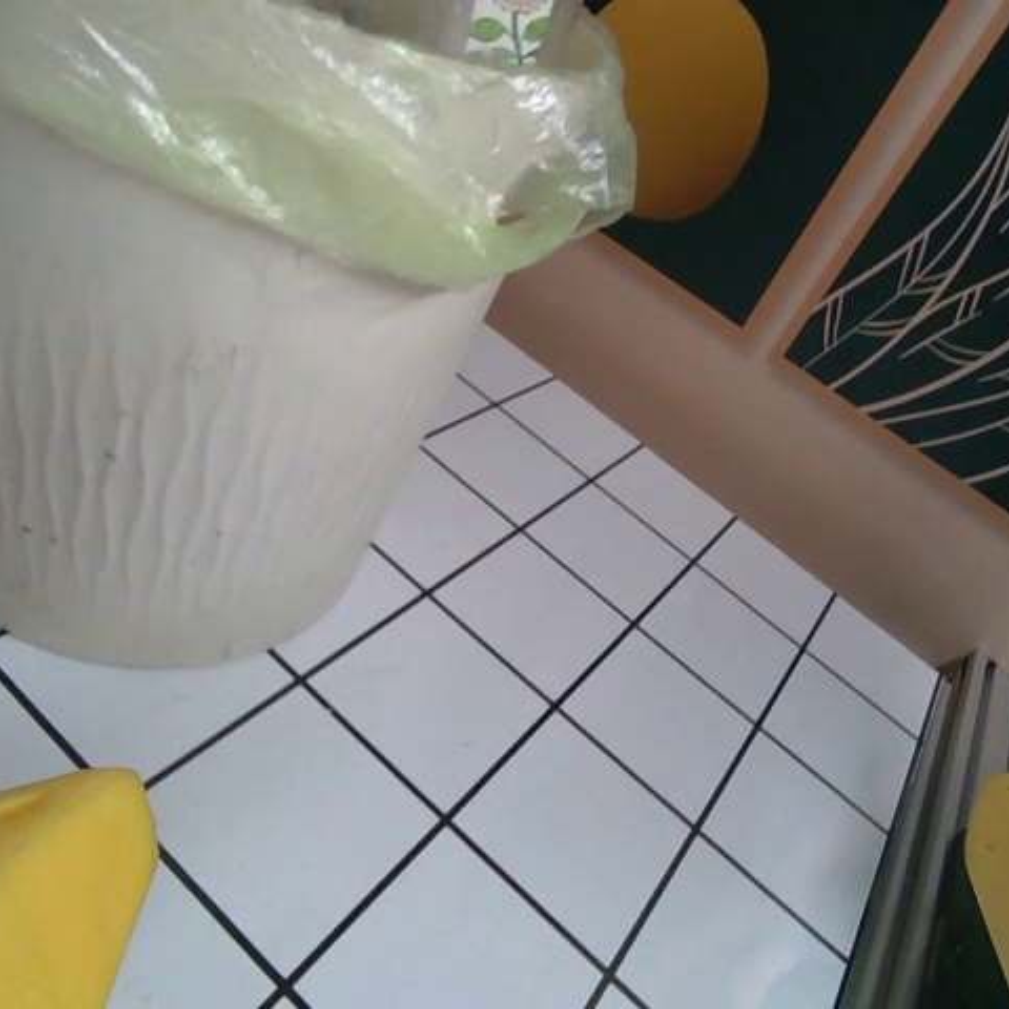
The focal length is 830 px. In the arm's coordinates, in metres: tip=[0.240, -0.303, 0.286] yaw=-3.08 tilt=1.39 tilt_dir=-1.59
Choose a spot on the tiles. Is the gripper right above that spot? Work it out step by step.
Tiles: pixel (553, 904)
Where the gripper would land: below the image
Offset right in the image ~ 0.117 m
Offset up in the image ~ 0.138 m
Image right, in the arm's axes = (cos(yaw), sin(yaw)) = (cos(-3.08), sin(-3.08)) = (-0.998, -0.062)
Image up, in the arm's axes = (-sin(yaw), cos(yaw)) = (0.062, -0.998)
Move = offset right * image right + offset up * image up = 0.117 * (-0.998, -0.062) + 0.138 * (0.062, -0.998) = (-0.108, -0.145) m
Goal = tip + move = (0.240, -0.303) + (-0.108, -0.145) = (0.132, -0.448) m
Distance to move = sqrt((-0.108)**2 + (-0.145)**2) = 0.181 m
Lined up (within 0.02 m)? 0.181 >= 0.02, so no
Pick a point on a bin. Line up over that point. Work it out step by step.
Bin: pixel (154, 421)
Where the gripper would land: below the image
Offset right in the image ~ -0.099 m
Offset up in the image ~ 0.185 m
Image right, in the arm's axes = (cos(yaw), sin(yaw)) = (cos(-3.08), sin(-3.08)) = (-0.998, -0.062)
Image up, in the arm's axes = (-sin(yaw), cos(yaw)) = (0.062, -0.998)
Move = offset right * image right + offset up * image up = -0.099 * (-0.998, -0.062) + 0.185 * (0.062, -0.998) = (0.110, -0.178) m
Goal = tip + move = (0.240, -0.303) + (0.110, -0.178) = (0.350, -0.481) m
Distance to move = sqrt(0.110**2 + (-0.178)**2) = 0.209 m
Lined up before moving (within 0.02 m)? 0.209 >= 0.02, so no
